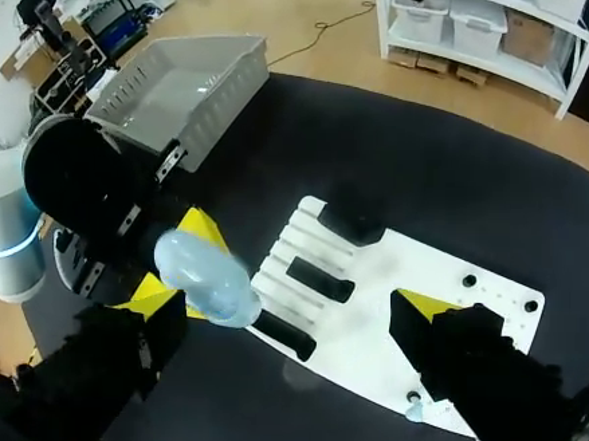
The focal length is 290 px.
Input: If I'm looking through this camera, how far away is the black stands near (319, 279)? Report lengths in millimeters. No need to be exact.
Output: approximately 253 mm
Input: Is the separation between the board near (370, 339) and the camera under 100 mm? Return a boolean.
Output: false
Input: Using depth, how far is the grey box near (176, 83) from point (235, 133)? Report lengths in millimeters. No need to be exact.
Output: approximately 252 mm
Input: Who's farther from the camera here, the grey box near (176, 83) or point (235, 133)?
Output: the grey box near (176, 83)
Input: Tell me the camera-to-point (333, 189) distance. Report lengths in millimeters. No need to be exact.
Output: approximately 318 mm
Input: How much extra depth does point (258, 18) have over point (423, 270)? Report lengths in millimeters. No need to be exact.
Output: approximately 1710 mm
